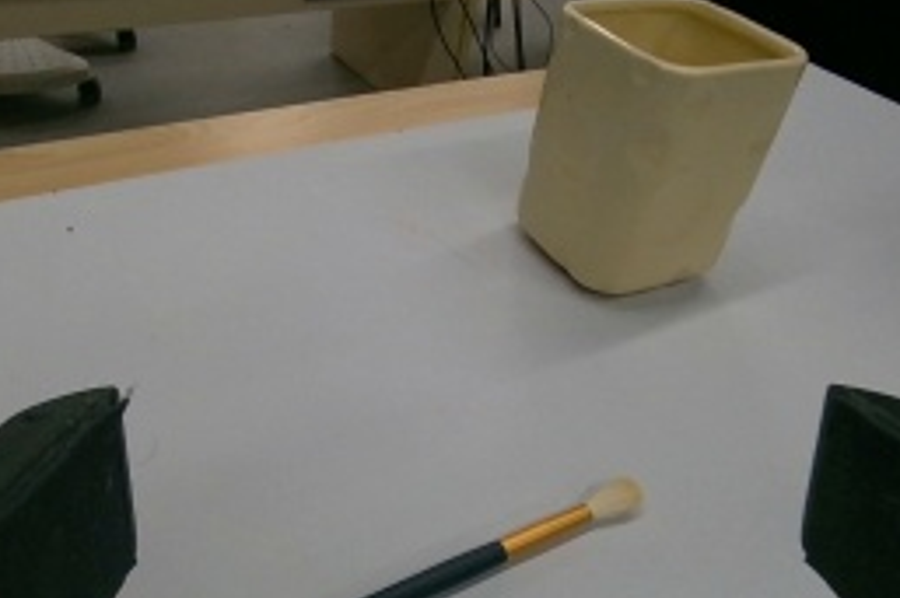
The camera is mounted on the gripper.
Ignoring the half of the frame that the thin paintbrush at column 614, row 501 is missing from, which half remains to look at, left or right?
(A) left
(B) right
(B) right

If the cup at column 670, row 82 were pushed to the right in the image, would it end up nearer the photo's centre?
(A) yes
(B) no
(B) no

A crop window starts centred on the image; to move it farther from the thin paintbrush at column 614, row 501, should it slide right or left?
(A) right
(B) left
(B) left

